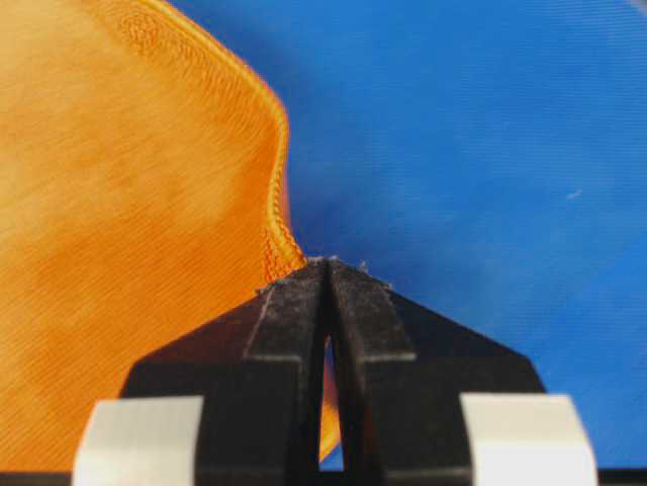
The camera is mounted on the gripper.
depth from camera for the towel at (121,203) Answer: Approximately 22.4cm.
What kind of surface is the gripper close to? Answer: Fabric, partly orange and partly blue
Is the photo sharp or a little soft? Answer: It is a little soft, with fine details slightly blurred.
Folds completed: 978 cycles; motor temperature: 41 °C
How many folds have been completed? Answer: 978 cycles
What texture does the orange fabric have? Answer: Fine ribbed lines
